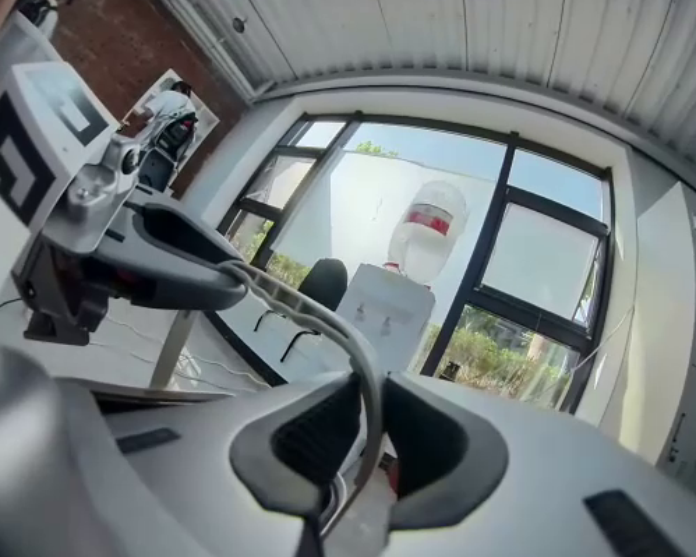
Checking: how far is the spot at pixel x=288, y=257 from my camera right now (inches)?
The camera is 73.3 inches from the spot at pixel x=288, y=257.
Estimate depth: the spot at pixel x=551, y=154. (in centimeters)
It's roughly 112.2 centimeters from the lens.
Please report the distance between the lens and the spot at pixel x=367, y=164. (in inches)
Depth: 72.7 inches.
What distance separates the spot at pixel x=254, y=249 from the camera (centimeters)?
I'd estimate 207.7 centimeters.
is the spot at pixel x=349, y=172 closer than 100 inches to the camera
yep
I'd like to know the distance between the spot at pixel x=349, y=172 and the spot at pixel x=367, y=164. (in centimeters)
It's about 19.2 centimeters.
